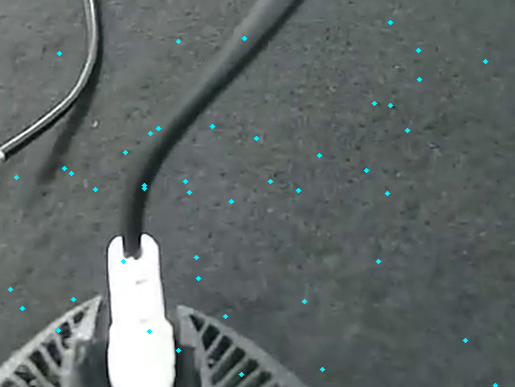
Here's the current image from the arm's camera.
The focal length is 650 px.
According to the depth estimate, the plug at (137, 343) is 11.6 cm from the camera.
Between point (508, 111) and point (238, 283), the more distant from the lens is point (508, 111).
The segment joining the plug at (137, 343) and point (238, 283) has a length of 5.5 cm.
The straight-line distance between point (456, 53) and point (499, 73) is 1.4 cm.
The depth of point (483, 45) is 21.2 cm.
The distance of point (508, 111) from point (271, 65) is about 7.1 cm.
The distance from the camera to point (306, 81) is 20.9 cm.
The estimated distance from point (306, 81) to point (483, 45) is 5.4 cm.
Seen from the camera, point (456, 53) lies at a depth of 21.0 cm.
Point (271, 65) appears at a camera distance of 21.4 cm.
